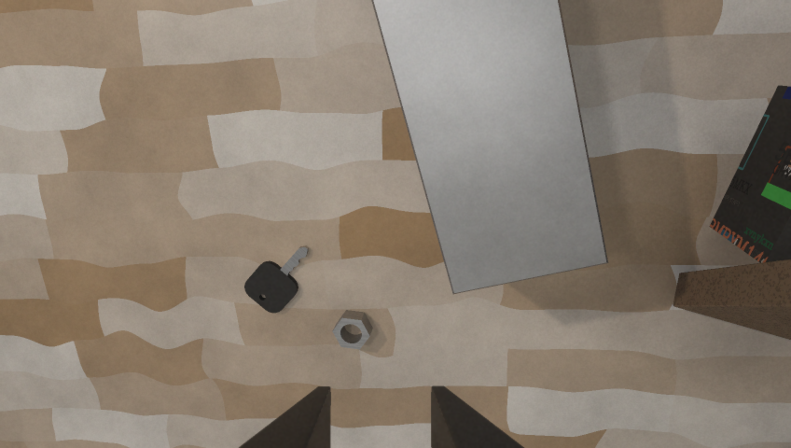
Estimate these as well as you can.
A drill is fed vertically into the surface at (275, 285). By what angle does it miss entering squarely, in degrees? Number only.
0
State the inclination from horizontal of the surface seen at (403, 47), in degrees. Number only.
0
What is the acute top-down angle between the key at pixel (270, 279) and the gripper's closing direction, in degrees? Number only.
49
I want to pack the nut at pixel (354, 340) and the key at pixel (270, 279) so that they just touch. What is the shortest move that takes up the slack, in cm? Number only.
3.0
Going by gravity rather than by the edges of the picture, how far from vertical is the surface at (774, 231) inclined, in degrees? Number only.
0
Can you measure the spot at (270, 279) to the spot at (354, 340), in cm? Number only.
6.1
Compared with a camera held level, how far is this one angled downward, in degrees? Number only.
70
